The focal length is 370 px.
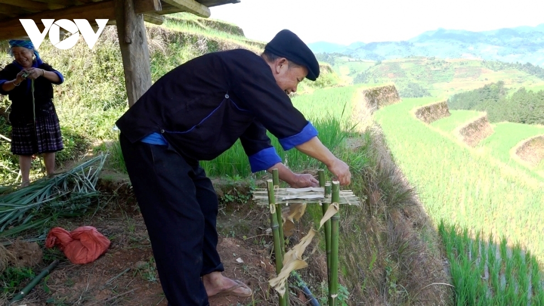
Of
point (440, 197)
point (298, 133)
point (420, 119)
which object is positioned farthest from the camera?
point (420, 119)

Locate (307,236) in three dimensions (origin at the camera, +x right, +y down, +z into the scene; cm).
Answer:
(13, 30, 135)

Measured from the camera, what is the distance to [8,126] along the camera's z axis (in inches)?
194

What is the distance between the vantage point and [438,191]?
5953 millimetres

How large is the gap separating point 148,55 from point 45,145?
1368mm

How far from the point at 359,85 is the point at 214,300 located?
1179 centimetres

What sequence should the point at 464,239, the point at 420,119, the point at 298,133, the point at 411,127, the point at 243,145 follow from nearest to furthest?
the point at 298,133
the point at 243,145
the point at 464,239
the point at 411,127
the point at 420,119

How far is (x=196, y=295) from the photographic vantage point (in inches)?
58.8

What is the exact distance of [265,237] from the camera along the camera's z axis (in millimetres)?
2488

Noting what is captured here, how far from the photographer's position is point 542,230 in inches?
253

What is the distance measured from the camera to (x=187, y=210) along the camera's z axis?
4.82ft

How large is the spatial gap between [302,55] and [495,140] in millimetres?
17678

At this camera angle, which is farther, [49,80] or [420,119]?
[420,119]

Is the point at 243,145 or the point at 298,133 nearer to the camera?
the point at 298,133

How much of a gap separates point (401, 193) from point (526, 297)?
1667 millimetres

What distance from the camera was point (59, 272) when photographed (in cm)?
213

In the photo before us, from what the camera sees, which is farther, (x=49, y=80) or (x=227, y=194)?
(x=49, y=80)

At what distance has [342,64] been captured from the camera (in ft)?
180

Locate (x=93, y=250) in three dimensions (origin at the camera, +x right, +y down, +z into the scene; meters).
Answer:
(-1.06, 0.57, 2.22)

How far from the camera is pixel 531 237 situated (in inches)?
239

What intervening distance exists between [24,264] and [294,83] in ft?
6.09

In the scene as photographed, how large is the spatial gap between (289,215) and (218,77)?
2.07 ft

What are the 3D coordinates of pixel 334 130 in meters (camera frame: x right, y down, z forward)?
(0.59, -0.21, 3.53)
